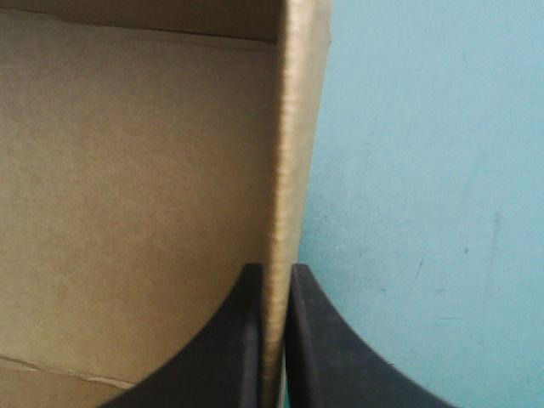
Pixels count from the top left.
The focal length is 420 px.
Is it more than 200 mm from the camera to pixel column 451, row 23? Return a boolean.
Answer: True
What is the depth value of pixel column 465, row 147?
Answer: ~350 mm
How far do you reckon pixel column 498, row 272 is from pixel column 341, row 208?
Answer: ~131 mm
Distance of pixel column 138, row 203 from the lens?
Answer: ~179 mm
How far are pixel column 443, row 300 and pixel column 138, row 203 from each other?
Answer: ~257 mm
